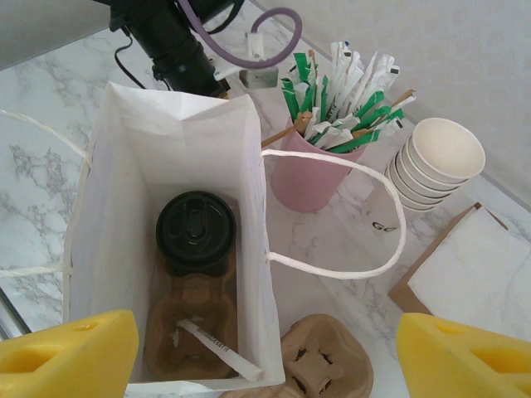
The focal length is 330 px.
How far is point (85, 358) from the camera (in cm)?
6.9
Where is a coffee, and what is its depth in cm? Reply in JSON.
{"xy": [197, 231], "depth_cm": 35.1}
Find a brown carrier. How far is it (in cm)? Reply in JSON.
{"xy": [187, 320], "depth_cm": 41.5}
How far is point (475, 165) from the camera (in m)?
0.38
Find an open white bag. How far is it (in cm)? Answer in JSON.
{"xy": [178, 133], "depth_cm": 29.2}
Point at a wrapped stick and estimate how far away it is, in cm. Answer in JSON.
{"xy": [220, 350], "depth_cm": 29.2}
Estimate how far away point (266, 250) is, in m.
0.20
